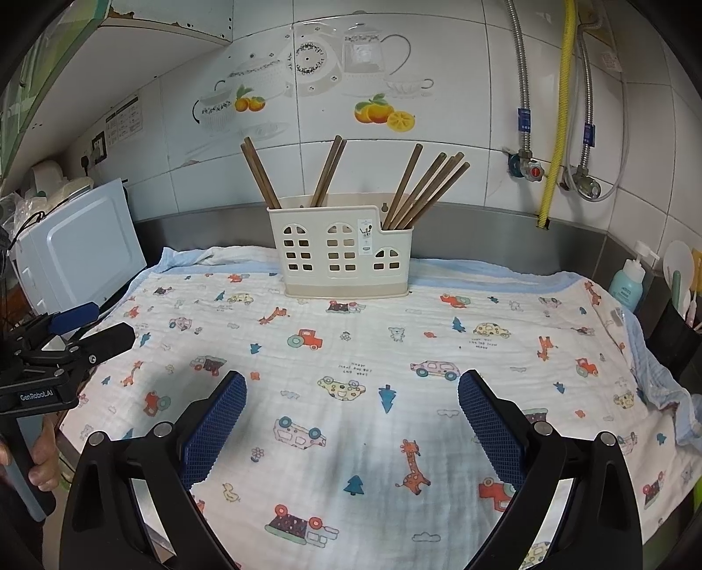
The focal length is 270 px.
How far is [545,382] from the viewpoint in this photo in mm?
246

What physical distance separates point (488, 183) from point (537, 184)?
0.337ft

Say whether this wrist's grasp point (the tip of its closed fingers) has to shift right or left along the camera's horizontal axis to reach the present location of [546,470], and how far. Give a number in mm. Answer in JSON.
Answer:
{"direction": "right", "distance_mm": 47}

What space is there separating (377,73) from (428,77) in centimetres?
8.3

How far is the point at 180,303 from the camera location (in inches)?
16.32

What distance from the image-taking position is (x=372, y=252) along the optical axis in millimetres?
360

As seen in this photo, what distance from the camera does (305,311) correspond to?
384mm

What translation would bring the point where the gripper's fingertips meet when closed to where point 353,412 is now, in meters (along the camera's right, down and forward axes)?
(0.002, 0.075, 0.118)

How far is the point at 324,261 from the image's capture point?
372mm

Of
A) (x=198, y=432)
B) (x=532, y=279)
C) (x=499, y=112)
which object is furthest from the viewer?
(x=532, y=279)

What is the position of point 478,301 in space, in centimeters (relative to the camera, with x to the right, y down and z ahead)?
(19.6, 0.5, 38.1)

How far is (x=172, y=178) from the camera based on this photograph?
1.570 feet

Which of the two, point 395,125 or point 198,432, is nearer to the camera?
point 198,432

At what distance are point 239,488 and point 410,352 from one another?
0.237 m

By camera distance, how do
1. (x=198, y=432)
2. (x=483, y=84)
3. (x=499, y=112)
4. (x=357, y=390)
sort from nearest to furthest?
1. (x=198, y=432)
2. (x=357, y=390)
3. (x=483, y=84)
4. (x=499, y=112)

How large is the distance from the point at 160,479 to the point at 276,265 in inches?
18.51

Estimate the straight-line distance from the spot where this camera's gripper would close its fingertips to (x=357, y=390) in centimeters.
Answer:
15.3

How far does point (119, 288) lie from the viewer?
1.505 feet

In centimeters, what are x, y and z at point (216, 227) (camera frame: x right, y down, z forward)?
(-28.3, -15.0, 51.0)

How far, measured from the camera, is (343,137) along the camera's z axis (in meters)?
0.402

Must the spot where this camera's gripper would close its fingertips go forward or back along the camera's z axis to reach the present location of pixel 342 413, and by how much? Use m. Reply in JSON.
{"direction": "forward", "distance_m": 0.119}

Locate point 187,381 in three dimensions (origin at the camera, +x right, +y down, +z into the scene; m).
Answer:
(-0.201, 0.103, 0.278)

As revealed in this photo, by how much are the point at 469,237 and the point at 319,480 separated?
1.430ft

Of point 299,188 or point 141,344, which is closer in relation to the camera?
point 141,344

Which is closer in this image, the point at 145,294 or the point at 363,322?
the point at 363,322

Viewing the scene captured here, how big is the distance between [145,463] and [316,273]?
0.348 metres

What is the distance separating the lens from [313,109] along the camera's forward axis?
37.7 cm
